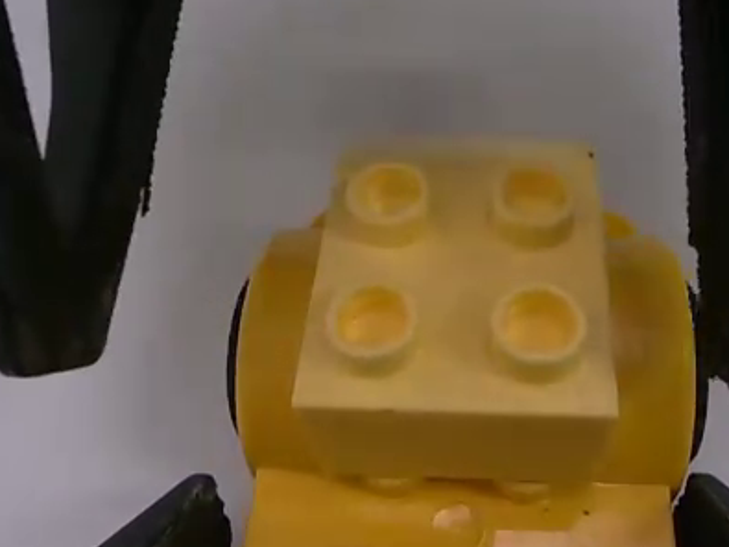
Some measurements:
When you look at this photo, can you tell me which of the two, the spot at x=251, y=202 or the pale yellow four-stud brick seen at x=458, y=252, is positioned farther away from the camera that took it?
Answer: The spot at x=251, y=202
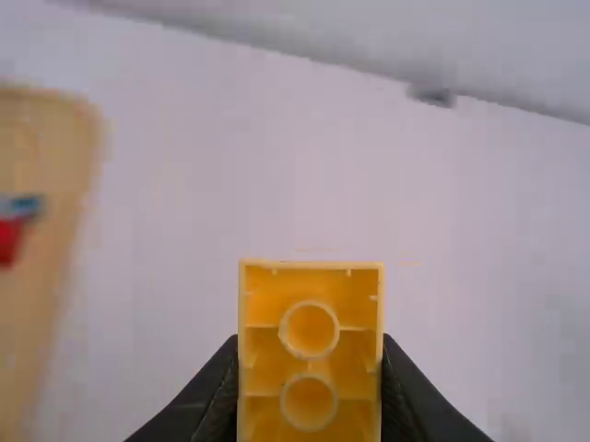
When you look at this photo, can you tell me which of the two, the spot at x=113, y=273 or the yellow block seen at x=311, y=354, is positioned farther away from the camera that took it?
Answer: The spot at x=113, y=273
